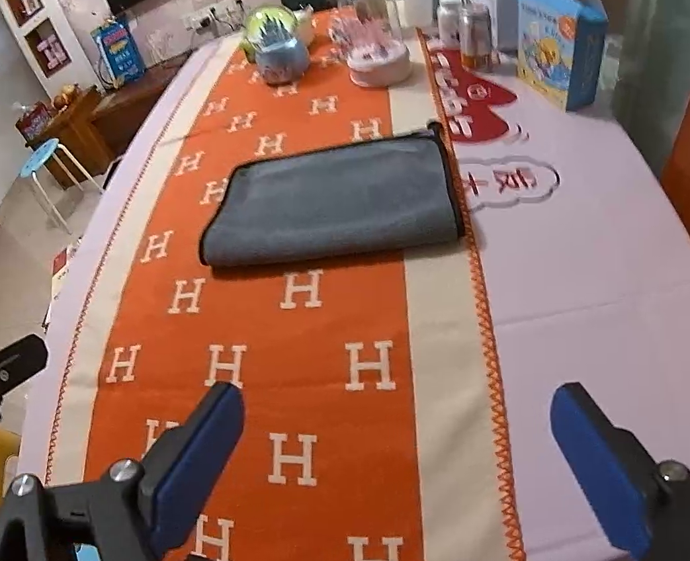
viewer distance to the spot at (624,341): 30.3 cm.
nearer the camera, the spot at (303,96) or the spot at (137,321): The spot at (137,321).
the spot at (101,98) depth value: 218.0 cm.
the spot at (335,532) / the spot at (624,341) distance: 30.3 cm.
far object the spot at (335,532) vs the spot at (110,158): The spot at (110,158).
